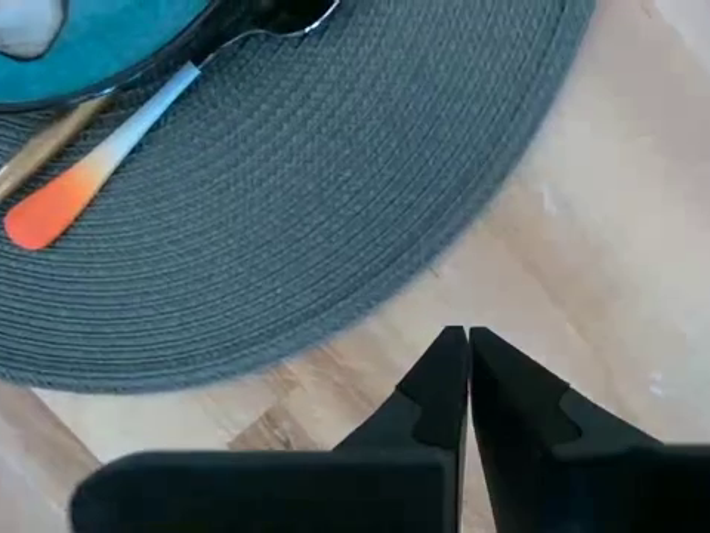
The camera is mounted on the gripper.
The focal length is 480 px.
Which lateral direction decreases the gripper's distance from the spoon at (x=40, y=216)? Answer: left
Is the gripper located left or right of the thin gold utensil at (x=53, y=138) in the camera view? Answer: right
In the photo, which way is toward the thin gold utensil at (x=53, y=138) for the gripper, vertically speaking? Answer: up
